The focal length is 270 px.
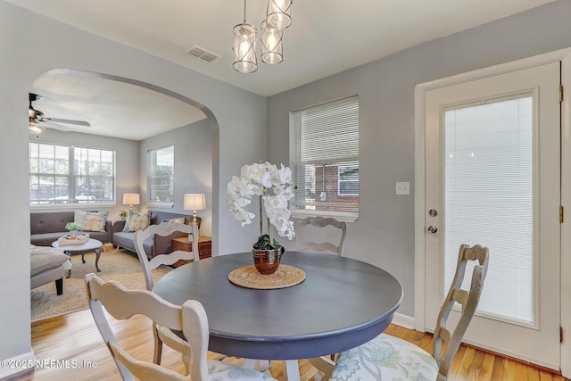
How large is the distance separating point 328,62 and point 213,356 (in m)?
2.69

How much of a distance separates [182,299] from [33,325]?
241cm

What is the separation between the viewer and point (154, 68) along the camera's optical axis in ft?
7.96

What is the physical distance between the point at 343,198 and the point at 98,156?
5.99 meters

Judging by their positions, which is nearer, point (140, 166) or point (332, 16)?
point (332, 16)

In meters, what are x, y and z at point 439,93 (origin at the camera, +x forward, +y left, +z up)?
(2.16, -1.24, 0.79)

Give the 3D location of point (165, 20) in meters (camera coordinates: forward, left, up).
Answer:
(1.93, 0.87, 1.23)

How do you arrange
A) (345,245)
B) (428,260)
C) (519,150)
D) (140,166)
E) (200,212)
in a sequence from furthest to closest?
(140,166) → (200,212) → (345,245) → (428,260) → (519,150)

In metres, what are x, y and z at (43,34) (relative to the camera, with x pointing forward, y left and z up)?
(1.86, 1.69, 1.09)

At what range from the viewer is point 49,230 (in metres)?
5.21

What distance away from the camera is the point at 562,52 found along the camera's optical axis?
1.69m

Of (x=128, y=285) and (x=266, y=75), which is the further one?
(x=128, y=285)

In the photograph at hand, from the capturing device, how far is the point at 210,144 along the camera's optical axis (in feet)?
15.0

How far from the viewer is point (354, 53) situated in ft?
7.84

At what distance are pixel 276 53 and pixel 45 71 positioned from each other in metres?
1.65

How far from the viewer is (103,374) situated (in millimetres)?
1704

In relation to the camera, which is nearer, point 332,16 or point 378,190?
point 332,16

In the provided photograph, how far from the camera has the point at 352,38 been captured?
7.10 feet

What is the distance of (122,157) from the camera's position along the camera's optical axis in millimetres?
6398

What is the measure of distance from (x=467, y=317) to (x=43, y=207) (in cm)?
706

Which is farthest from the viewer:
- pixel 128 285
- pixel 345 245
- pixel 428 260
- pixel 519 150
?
pixel 128 285

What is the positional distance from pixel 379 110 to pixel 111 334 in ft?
8.18

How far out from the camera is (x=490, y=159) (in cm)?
196
